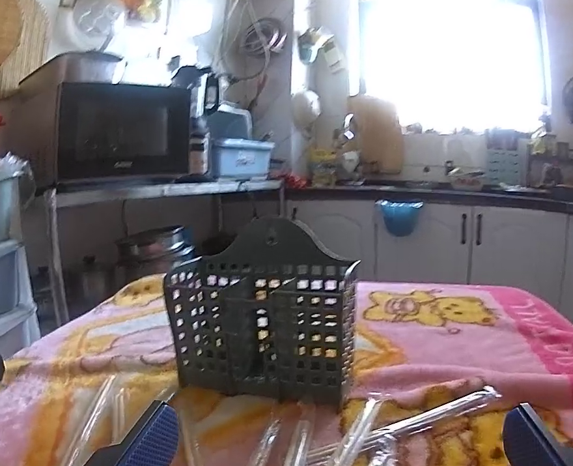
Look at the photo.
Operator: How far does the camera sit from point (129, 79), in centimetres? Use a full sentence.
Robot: In this image, the depth of point (129, 79) is roughly 144.8 cm.
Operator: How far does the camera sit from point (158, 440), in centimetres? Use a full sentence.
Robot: In this image, the depth of point (158, 440) is roughly 9.2 cm.
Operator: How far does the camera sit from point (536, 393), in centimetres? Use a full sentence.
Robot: In this image, the depth of point (536, 393) is roughly 29.7 cm.
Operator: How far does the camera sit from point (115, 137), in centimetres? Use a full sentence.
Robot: In this image, the depth of point (115, 137) is roughly 95.3 cm.
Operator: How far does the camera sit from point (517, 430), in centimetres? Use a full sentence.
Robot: In this image, the depth of point (517, 430) is roughly 8.3 cm.
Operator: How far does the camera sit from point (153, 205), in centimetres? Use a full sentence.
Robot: In this image, the depth of point (153, 205) is roughly 162.5 cm.
